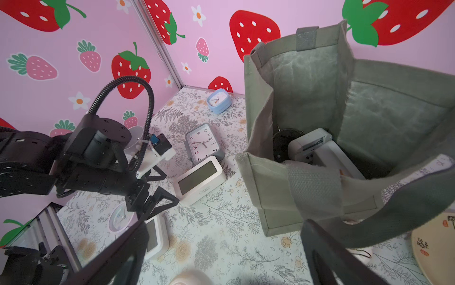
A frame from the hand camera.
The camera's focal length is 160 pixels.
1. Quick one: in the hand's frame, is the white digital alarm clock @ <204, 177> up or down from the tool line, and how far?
Down: 192 millimeters
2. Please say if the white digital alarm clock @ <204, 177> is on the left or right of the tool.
Left
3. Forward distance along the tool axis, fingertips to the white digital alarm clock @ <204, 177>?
About 284 millimeters
